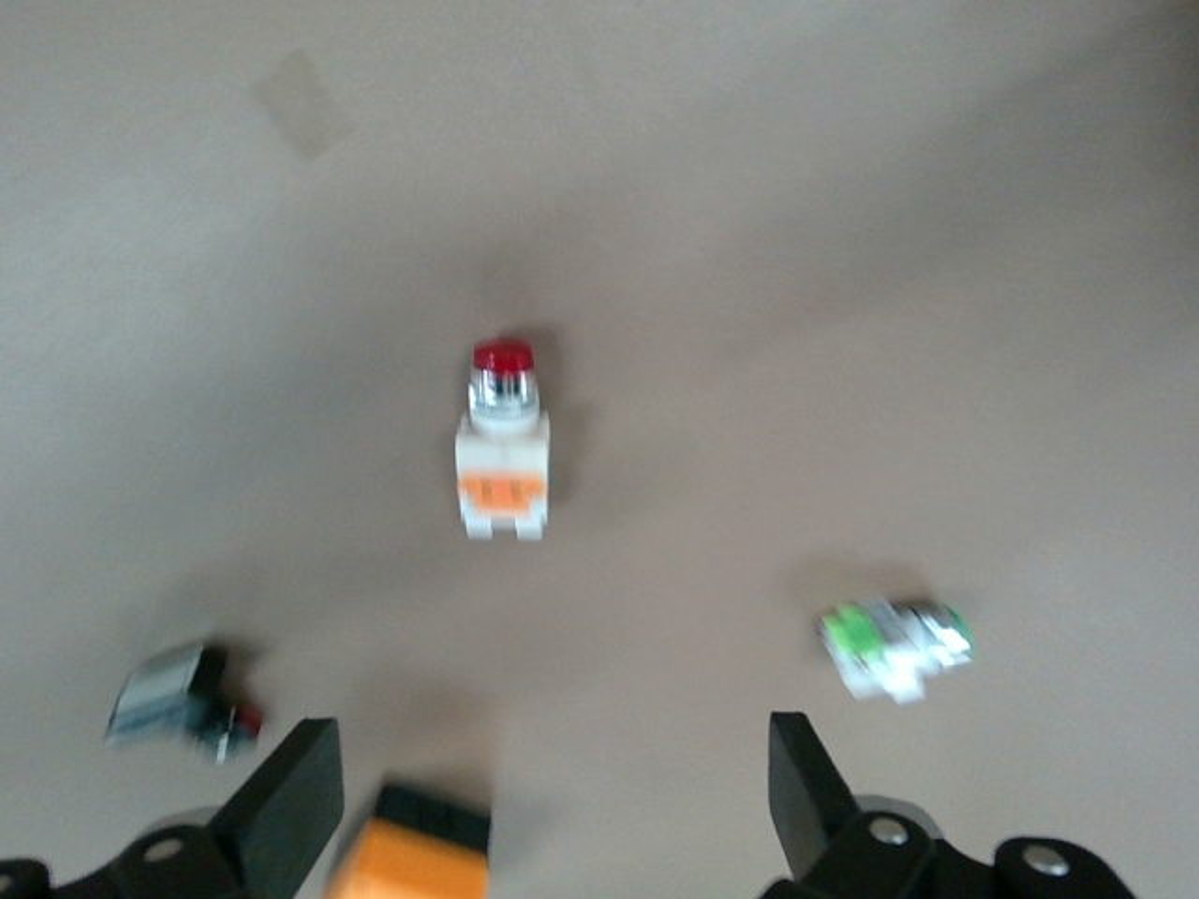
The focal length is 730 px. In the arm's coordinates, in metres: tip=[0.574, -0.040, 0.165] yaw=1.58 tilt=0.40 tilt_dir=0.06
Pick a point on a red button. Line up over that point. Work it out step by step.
Red button: at (504, 442)
Spot straight below the gripper: (569, 421)
Offset right in the image ≈ -0.025 m
Offset up in the image ≈ 0.003 m
Image right, in the arm's axes = (cos(yaw), sin(yaw)) = (cos(1.58), sin(1.58)) = (-0.009, 1.000)
Image up, in the arm's axes = (-sin(yaw), cos(yaw)) = (-1.000, -0.009)
Move = offset right × image right + offset up × image up = -0.025 × (-0.009, 1.000) + 0.003 × (-1.000, -0.009) = (-0.003, -0.025) m
Target = tip + move = (0.574, -0.040) + (-0.003, -0.025) = (0.571, -0.065) m
Distance to move = √((-0.003)² + (-0.025)²) = 0.025 m
Lined up before the move (within 0.02 m)? 0.025 ≥ 0.02, so no
